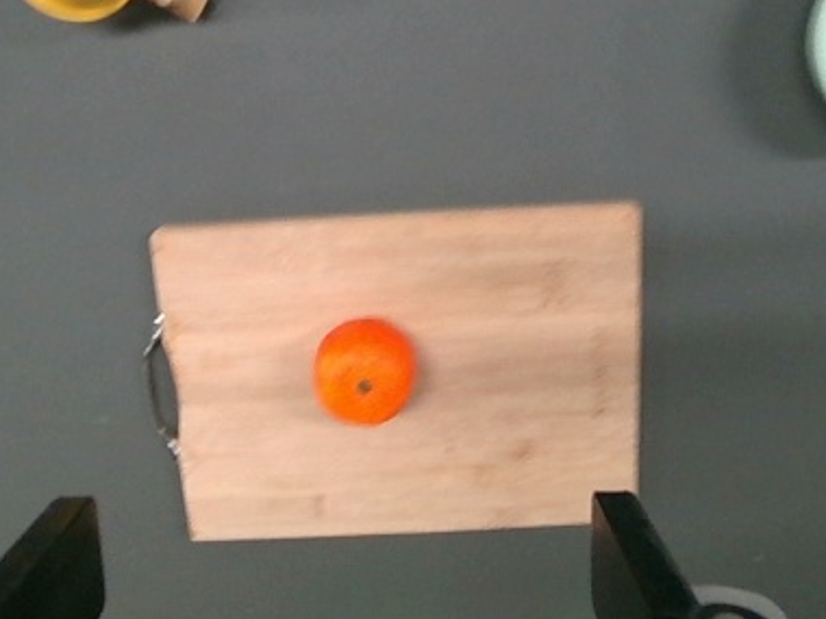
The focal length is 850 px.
The cutting board at (518,298) vs the orange at (364,361): smaller in real life is the orange.
For the cutting board at (518,298) to get to the orange at (364,361), it must be dragged across the image to the left.
